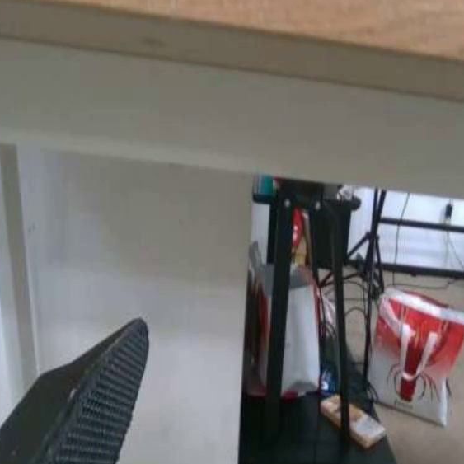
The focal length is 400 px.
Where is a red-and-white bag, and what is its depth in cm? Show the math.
Pixel: (419, 333)
Edges: (373, 346), (452, 364)
Apparent size = √((452 - 373)² + (364 - 346)²) = 81 px
True size ≈ 26.3 cm
Distance from the camera = focal length · true size / apparent size = 400 · 26.3 / 81 = 129.9 cm
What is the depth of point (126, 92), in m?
0.238
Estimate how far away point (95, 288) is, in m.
0.830
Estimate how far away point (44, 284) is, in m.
0.823
